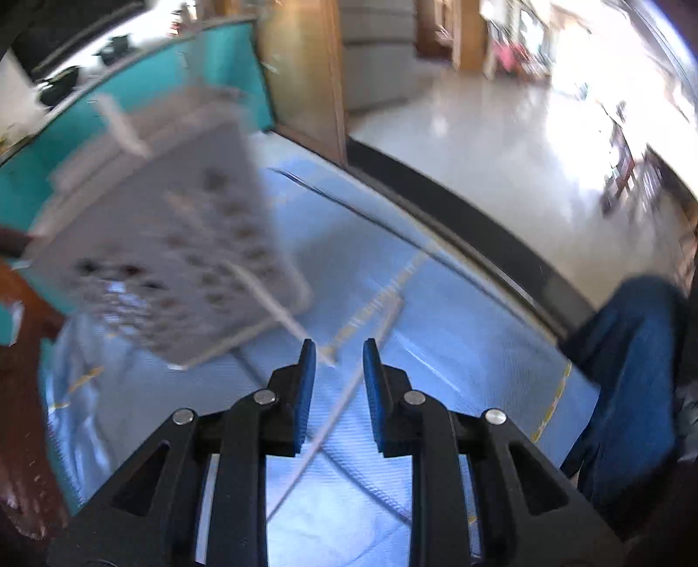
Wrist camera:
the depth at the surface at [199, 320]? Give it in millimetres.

169 millimetres

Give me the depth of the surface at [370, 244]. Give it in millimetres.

231 millimetres

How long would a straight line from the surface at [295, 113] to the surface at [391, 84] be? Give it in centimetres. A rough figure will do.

79 centimetres

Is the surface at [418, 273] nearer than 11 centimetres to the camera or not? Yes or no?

no

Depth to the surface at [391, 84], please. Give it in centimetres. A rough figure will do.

139 centimetres

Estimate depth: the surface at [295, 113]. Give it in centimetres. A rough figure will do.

111 centimetres

